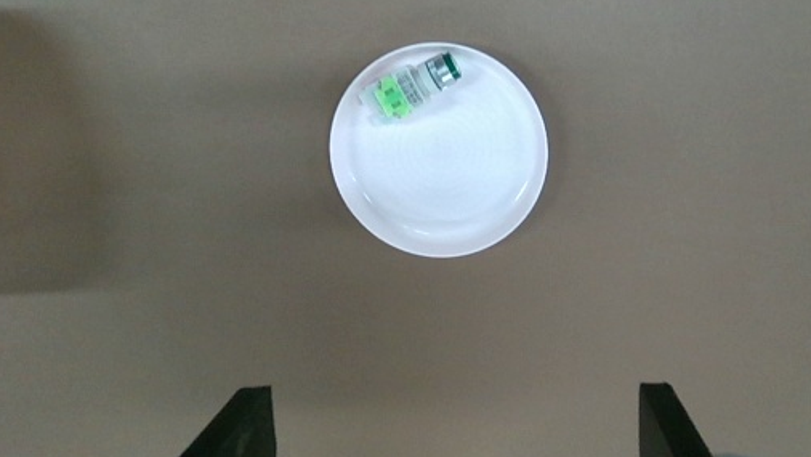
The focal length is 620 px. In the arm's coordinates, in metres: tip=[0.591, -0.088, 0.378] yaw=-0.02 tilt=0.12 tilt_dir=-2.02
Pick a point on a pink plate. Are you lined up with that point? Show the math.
Pink plate: pixel (447, 186)
Going straight down, the gripper lands at: (501, 142)
Error right in the image ≈ -0.047 m
Error up in the image ≈ -0.040 m
Image right, in the arm's axes = (cos(yaw), sin(yaw)) = (cos(-0.02), sin(-0.02)) = (1.000, -0.020)
Image up, in the arm's axes = (-sin(yaw), cos(yaw)) = (0.020, 1.000)
Move = error right × image right + error up × image up = -0.047 × (1.000, -0.020) + (-0.040) × (0.020, 1.000) = (-0.048, -0.039) m
Target = tip + move = (0.591, -0.088) + (-0.048, -0.039) = (0.543, -0.127) m
Distance to move = √((-0.048)² + (-0.039)²) = 0.062 m
Lined up (within 0.02 m)? 0.062 ≥ 0.02, so no
